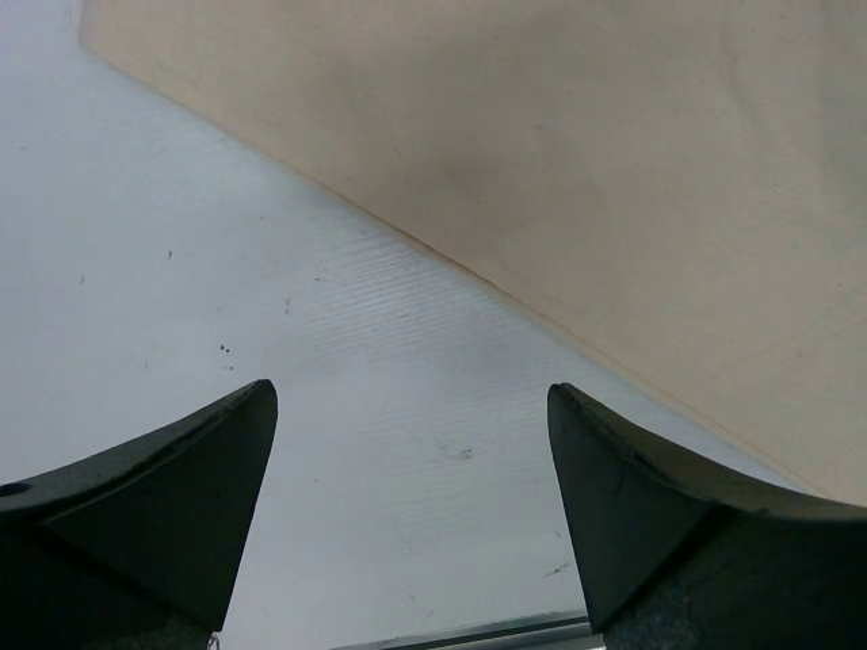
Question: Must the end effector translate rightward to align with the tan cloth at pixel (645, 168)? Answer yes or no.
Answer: yes

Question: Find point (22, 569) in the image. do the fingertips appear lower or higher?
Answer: higher

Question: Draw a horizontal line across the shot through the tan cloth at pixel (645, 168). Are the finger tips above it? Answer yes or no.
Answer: no

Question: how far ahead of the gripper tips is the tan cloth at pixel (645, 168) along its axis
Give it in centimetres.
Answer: 11.0

